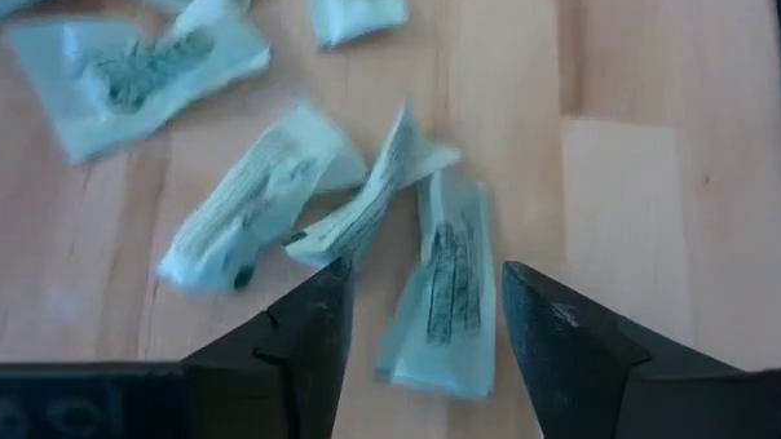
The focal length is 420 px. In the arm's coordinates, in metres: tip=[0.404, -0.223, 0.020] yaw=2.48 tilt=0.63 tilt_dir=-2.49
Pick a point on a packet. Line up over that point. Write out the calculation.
Packet: pixel (437, 357)
Going straight down, the gripper lands at: (424, 287)
Error right in the picture ≈ 0.004 m
Error up in the picture ≈ -0.020 m
Picture right, in the arm's axes = (cos(yaw), sin(yaw)) = (cos(2.48), sin(2.48)) = (-0.789, 0.614)
Picture up, in the arm's axes = (-sin(yaw), cos(yaw)) = (-0.614, -0.789)
Move = error right * picture right + error up * picture up = 0.004 * (-0.789, 0.614) + (-0.020) * (-0.614, -0.789) = (0.009, 0.018) m
Target = tip + move = (0.404, -0.223) + (0.009, 0.018) = (0.413, -0.205) m
Distance to move = sqrt(0.009^2 + 0.018^2) = 0.02012 m
Lined up already (within 0.02 m)? 0.02012 >= 0.02, so no
